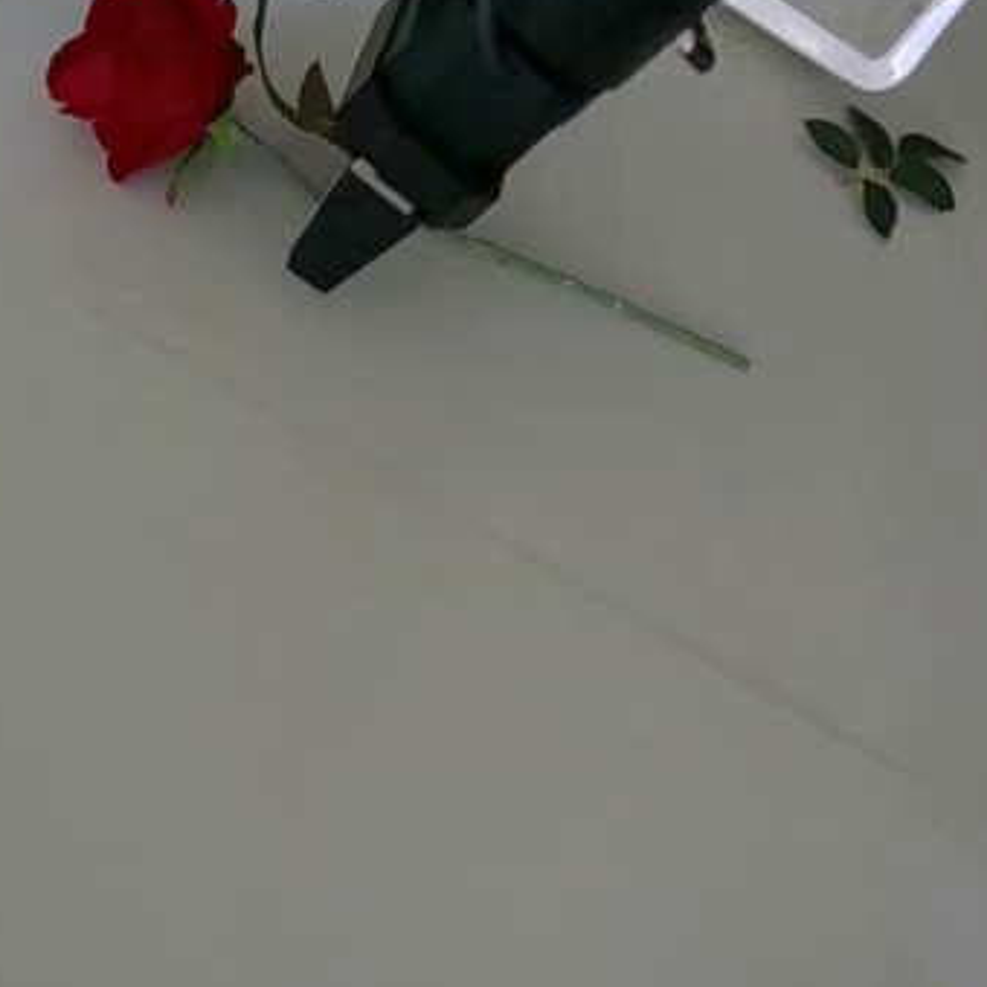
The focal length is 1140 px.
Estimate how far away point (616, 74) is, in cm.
38.6
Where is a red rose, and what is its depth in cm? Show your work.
Pixel: (149, 68)
Edge pixels: (72, 114), (230, 0)
Size in the image = sqrt((230 - 72)^2 + (114 - 0)^2) = 195 px
Physical size ≈ 7.6 cm
Depth = focal length * physical size / size in the image = 1140 * 7.6 / 195 = 44.4 cm
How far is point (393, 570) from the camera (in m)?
0.428
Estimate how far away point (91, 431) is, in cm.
40.5
